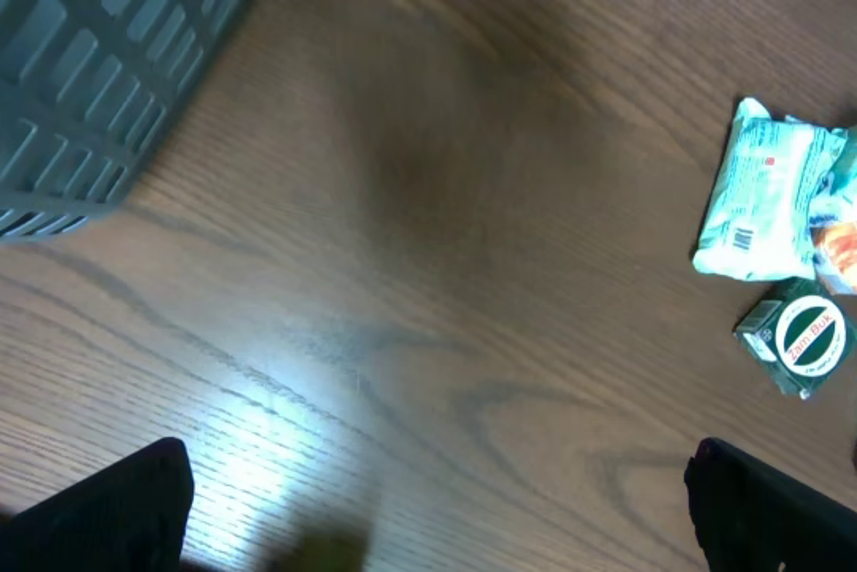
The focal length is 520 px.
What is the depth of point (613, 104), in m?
0.354
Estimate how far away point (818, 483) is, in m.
0.384
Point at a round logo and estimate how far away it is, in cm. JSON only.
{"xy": [810, 324], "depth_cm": 35.4}
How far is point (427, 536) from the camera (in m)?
0.341
